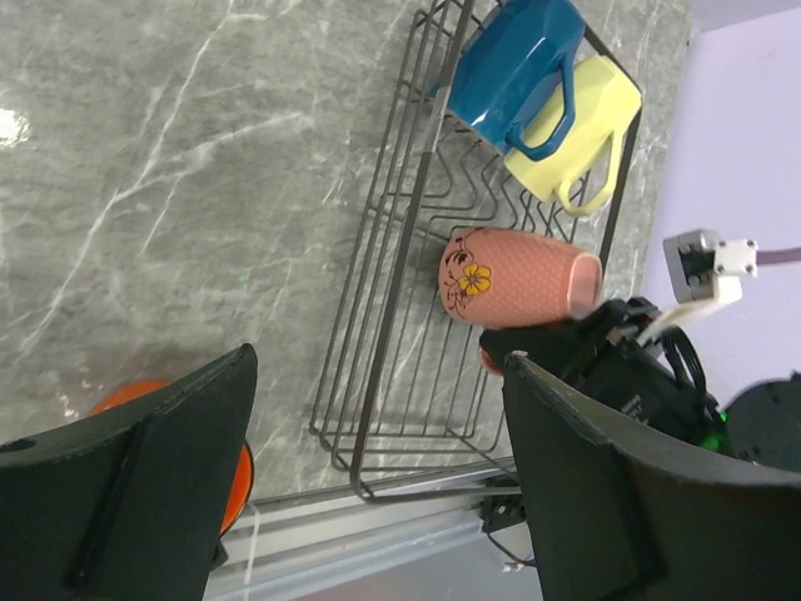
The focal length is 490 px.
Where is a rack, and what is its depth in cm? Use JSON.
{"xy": [407, 403], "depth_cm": 49.5}
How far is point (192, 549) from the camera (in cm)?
10.6
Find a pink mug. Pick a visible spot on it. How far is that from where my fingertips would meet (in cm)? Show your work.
Where the fingertips would meet: pixel (379, 362), depth ≈ 14.9 cm
Pink mug: pixel (505, 278), depth ≈ 36.1 cm
Ahead = object depth - fingertip depth = 36.1 - 14.9 = 21.2 cm
Right of the fingertips ≈ 8.4 cm
Down from the fingertips ≈ -3.6 cm
Distance = √(ahead² + right² + down²) = √(21.2² + 8.4² + (-3.6)²) = 23.1 cm
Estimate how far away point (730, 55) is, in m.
0.789
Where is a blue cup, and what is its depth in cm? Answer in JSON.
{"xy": [516, 61], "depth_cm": 34.9}
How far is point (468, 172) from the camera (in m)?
0.501
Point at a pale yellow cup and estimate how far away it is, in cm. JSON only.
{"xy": [607, 97], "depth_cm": 38.5}
